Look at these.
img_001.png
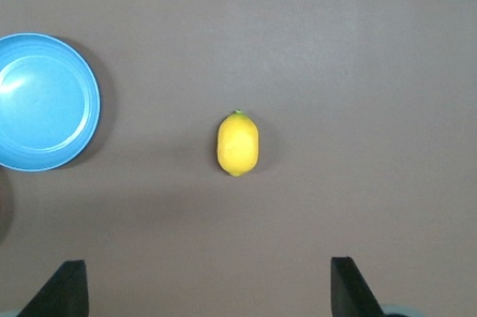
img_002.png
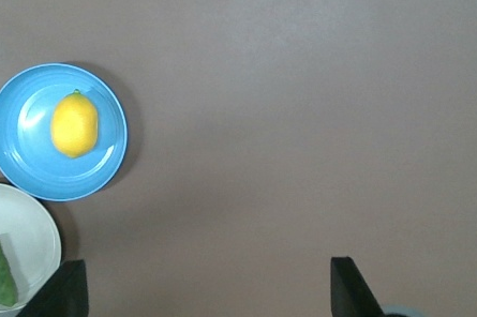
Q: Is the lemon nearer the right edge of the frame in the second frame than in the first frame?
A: No
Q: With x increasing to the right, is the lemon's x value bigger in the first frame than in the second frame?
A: Yes
